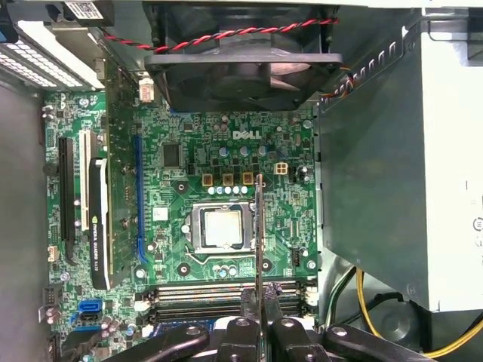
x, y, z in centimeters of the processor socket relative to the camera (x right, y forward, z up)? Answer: (-1.8, 27.0, -3.7)
